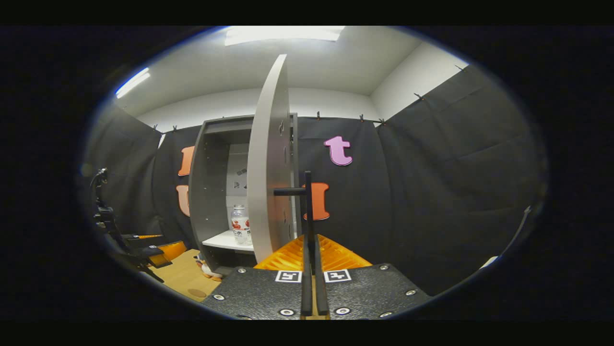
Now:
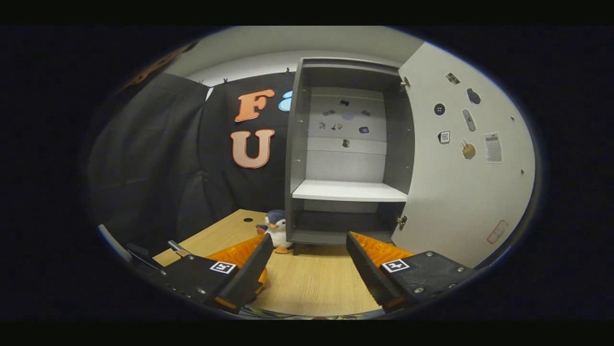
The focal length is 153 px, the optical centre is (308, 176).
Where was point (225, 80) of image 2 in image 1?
[174, 128]
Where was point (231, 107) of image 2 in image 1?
[177, 159]
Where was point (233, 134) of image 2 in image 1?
[178, 187]
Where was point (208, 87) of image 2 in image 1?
[161, 133]
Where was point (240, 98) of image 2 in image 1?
[182, 150]
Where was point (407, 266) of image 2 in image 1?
on the gripper
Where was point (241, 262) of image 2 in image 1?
on the gripper
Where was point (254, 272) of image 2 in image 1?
on the gripper
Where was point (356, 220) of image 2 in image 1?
hidden
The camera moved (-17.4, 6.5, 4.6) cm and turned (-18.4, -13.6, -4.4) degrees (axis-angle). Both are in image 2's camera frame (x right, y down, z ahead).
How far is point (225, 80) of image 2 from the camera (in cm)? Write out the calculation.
In image 1: (174, 128)
Lens distortion: too large to triangulate
Estimated depth ≈ 71.7 cm
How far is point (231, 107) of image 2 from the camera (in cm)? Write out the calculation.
In image 1: (177, 159)
Lens distortion: too large to triangulate
Estimated depth ≈ 77.7 cm
